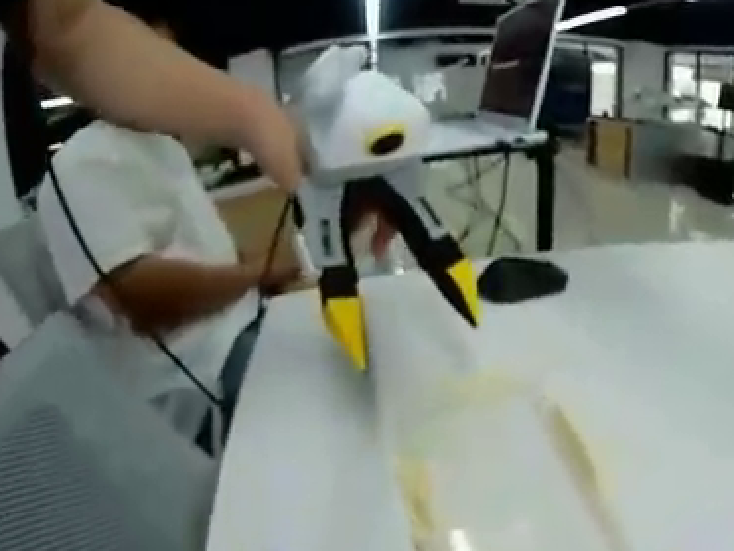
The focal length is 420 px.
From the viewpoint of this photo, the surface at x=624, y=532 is one hundred sixty-two millimetres away.
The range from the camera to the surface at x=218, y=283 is seven hundred twenty-five millimetres.
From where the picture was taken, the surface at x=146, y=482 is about two hundred thirty-three millimetres away.
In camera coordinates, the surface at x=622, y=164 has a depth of three thousand eight hundred twenty-four millimetres.
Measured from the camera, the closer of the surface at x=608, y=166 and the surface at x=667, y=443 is the surface at x=667, y=443.
